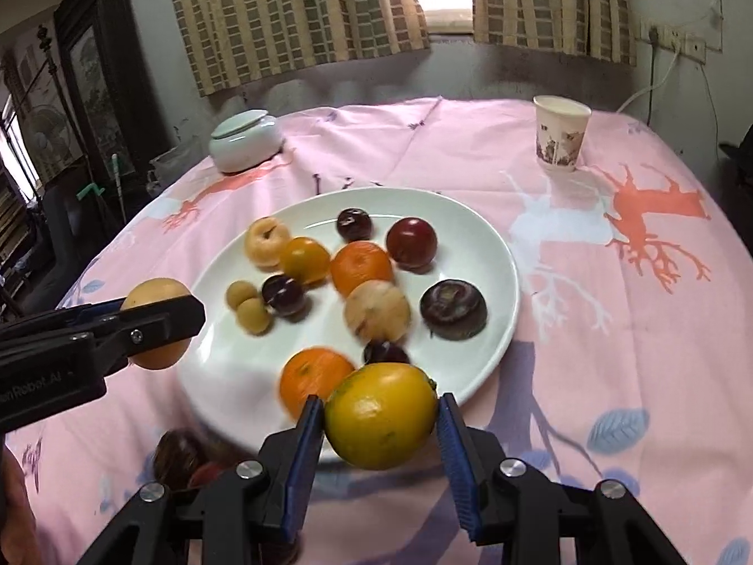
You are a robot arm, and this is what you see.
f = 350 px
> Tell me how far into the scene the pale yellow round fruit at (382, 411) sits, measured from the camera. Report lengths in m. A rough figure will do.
0.10
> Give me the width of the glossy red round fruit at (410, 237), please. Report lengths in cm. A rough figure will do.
4
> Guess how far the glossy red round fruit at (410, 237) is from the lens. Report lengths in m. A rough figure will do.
0.25
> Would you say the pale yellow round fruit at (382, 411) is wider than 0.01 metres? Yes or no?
yes
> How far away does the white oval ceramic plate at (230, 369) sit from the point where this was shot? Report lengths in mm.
234
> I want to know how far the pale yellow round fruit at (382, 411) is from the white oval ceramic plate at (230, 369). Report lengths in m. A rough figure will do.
0.17
